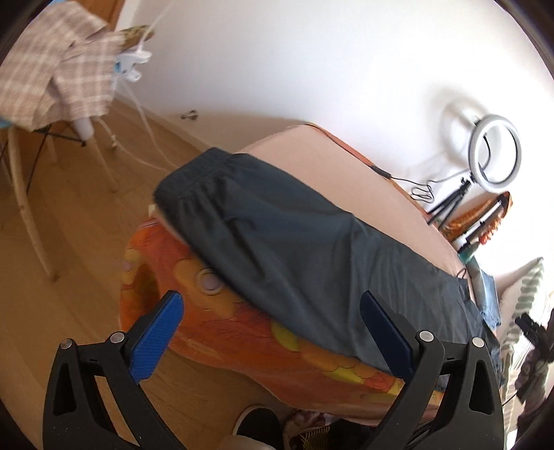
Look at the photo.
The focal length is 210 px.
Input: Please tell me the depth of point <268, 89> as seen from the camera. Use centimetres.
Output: Along the camera's viewing axis, point <268, 89> is 58.9 cm out.
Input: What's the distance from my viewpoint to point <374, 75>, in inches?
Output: The camera is separated from point <374, 75> by 17.5 in.
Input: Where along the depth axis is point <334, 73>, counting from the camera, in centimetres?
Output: In this image, the depth of point <334, 73> is roughly 48.8 cm.
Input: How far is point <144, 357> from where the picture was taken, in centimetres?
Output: Point <144, 357> has a depth from the camera of 5.8 cm.
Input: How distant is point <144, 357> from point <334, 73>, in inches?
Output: The actual distance between point <334, 73> and point <144, 357> is close to 27.7 in.
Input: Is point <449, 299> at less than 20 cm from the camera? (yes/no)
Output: No.
